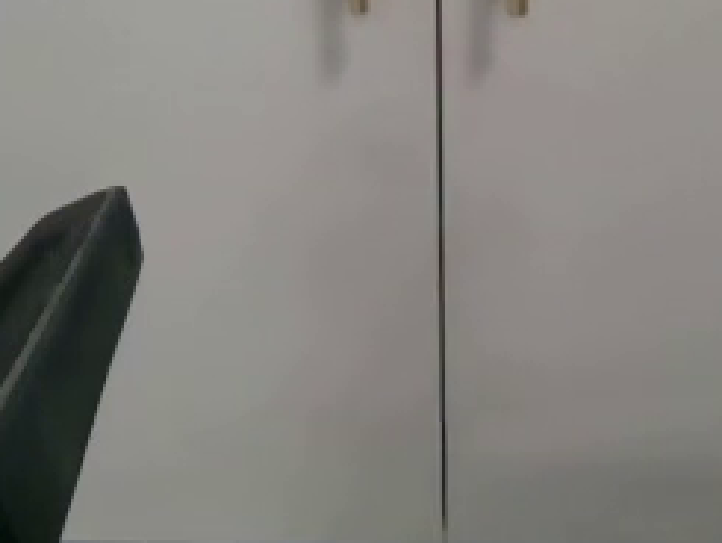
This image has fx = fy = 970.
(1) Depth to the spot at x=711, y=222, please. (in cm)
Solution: Roughly 57.7cm.
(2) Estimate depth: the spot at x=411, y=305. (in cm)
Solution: Roughly 63.3cm.
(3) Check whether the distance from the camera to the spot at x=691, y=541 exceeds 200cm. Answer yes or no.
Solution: No.
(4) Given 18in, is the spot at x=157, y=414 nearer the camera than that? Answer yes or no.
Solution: No.
